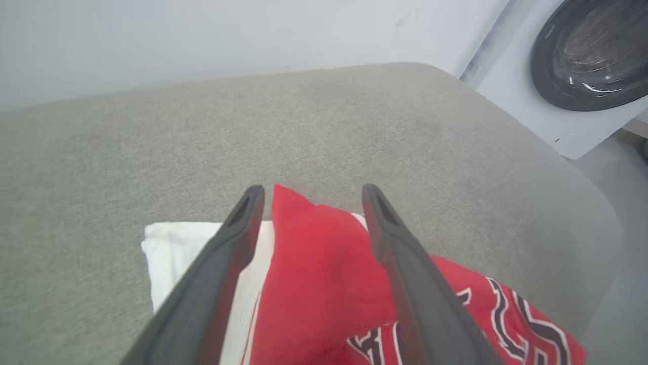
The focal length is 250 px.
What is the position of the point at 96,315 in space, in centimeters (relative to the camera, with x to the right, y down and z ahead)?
(-14.5, 9.1, 15.2)

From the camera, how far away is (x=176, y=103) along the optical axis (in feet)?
1.021

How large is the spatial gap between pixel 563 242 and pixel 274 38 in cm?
61.6

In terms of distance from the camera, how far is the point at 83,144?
23.9 cm

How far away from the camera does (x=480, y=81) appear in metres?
0.982

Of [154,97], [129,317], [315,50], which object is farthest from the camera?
[315,50]

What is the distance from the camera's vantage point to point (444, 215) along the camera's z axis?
267 millimetres

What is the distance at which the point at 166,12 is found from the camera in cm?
41.9

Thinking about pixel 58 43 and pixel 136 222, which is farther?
pixel 58 43

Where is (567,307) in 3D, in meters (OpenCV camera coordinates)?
(0.248, 0.134, 0.232)

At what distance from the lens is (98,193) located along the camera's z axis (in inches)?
8.06

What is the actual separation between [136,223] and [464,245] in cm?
30.2

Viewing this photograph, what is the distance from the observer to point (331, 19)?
0.586m

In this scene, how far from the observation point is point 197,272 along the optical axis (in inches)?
2.51

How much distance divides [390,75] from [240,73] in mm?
333

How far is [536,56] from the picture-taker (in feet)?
2.740

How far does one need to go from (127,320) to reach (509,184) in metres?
0.428

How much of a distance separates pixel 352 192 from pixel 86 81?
521 millimetres

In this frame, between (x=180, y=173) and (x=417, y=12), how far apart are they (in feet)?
2.536

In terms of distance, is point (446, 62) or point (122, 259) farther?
point (446, 62)

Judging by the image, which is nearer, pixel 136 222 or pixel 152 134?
pixel 136 222

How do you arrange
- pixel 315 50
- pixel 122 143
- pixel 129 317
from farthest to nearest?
pixel 315 50 → pixel 122 143 → pixel 129 317

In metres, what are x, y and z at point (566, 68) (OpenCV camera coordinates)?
(0.876, -0.377, 0.830)
